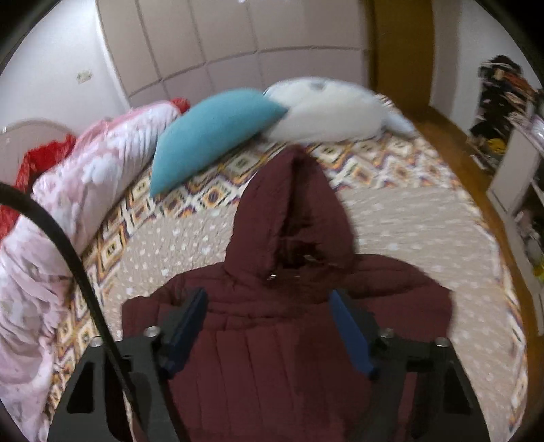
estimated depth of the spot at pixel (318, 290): 0.28 m.
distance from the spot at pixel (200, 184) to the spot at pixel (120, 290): 0.35 m.
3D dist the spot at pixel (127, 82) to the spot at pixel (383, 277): 2.28 m.
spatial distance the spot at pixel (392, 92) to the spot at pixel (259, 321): 2.76 m.
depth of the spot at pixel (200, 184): 0.54 m.
